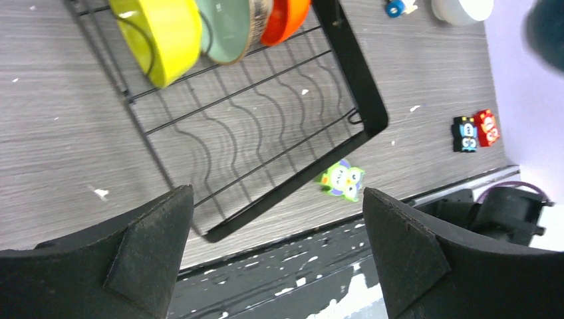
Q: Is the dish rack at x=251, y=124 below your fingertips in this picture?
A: No.
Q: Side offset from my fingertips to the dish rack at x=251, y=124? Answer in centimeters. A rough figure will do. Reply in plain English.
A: Lining my fingers up with the dish rack at x=251, y=124 takes a sideways move of 4 centimeters to the left.
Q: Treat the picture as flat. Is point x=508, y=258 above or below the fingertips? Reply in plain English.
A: Point x=508, y=258 appears below the fingertips in the picture.
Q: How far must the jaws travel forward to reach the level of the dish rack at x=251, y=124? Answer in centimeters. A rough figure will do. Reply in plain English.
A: The gripper's remaining advance to be level with the dish rack at x=251, y=124 is 19 centimeters.
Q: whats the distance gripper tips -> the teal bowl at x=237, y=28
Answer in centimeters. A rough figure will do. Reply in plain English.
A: The distance separating the teal bowl at x=237, y=28 from the fingertips is 20 centimeters.
